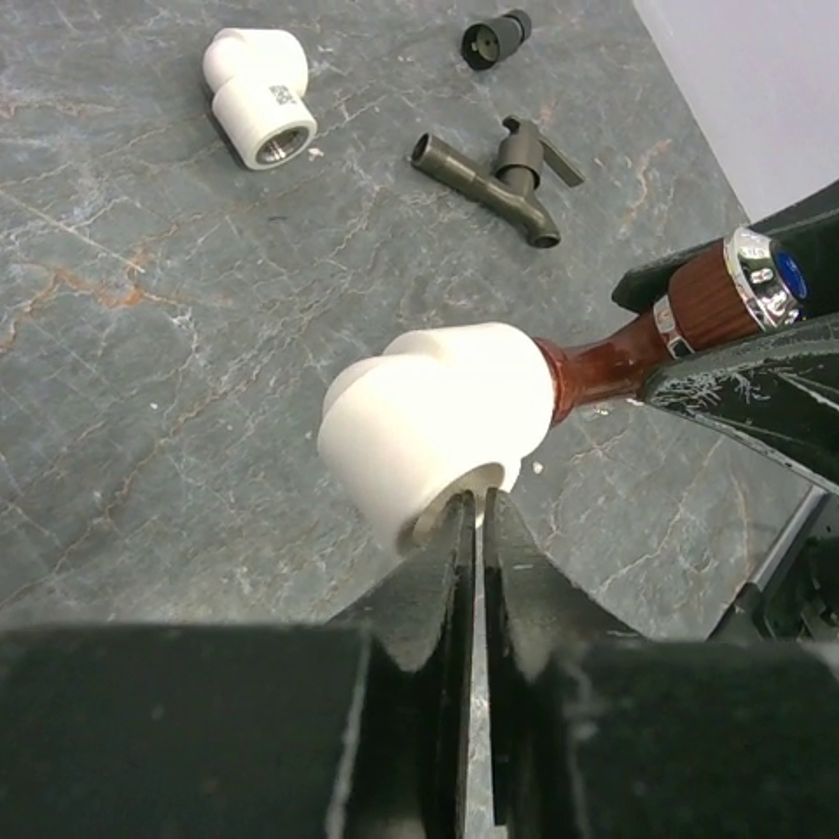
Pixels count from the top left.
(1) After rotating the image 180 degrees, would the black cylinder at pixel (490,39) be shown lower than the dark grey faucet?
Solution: Yes.
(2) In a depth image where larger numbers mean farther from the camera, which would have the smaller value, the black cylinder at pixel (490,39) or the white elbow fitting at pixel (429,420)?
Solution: The white elbow fitting.
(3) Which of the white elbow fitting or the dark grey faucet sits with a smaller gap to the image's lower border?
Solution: The white elbow fitting.
